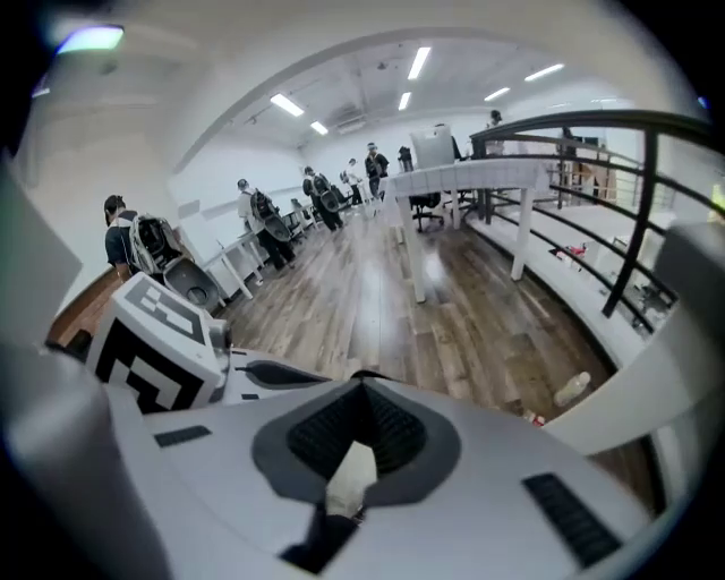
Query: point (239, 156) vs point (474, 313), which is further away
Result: point (239, 156)
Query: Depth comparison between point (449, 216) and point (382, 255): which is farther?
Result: point (449, 216)
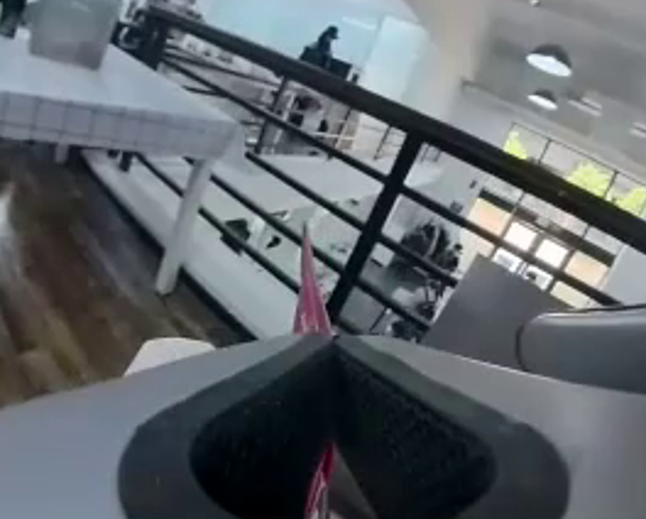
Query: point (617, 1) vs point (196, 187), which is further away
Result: point (617, 1)
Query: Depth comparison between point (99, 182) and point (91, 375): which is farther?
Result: point (99, 182)
